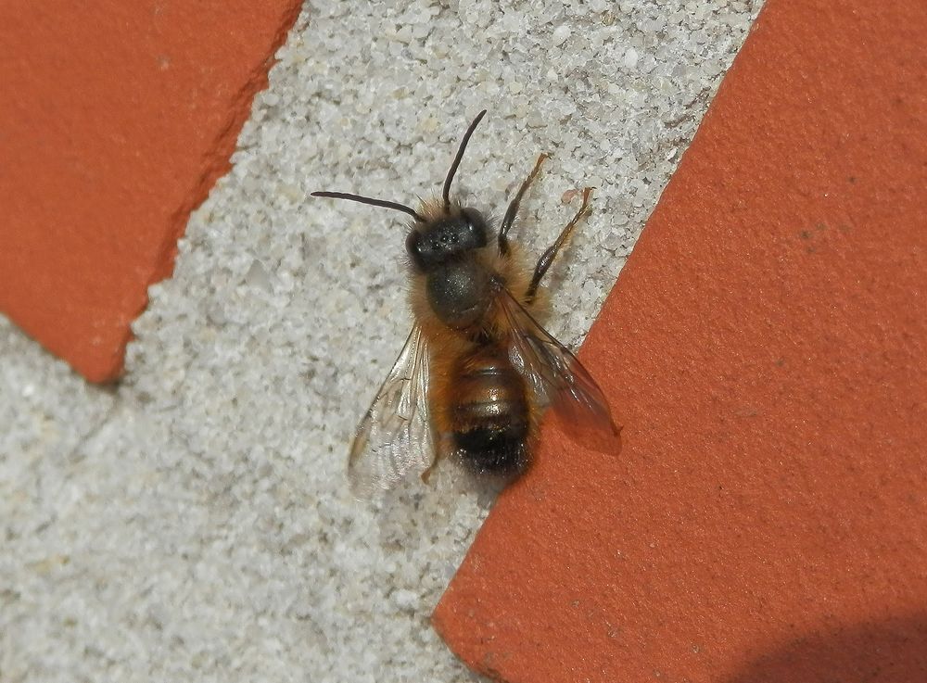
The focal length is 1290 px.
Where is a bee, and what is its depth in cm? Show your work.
Position in the image: (471, 348)
Endpoints: (457, 457), (485, 112)
Apparent size = √((485 - 457)² + (457 - 112)²) = 346 px
Actual size ≈ 1.3 cm
Depth = focal length × actual size / apparent size = 1290 × 1.3 / 346 = 4.8 cm
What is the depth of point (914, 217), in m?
0.039
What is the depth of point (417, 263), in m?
0.048
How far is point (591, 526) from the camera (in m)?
0.043
